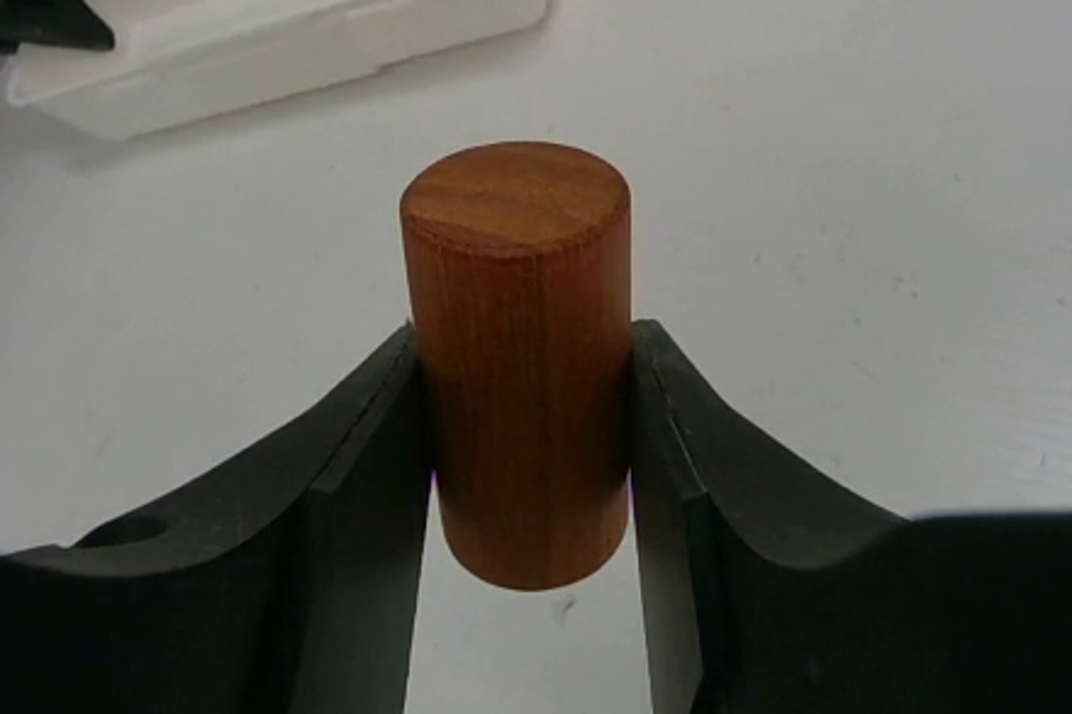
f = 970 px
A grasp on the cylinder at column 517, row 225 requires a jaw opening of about 3 centimeters.
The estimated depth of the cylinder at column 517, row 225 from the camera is 11 centimeters.
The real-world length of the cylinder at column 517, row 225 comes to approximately 6 centimeters.
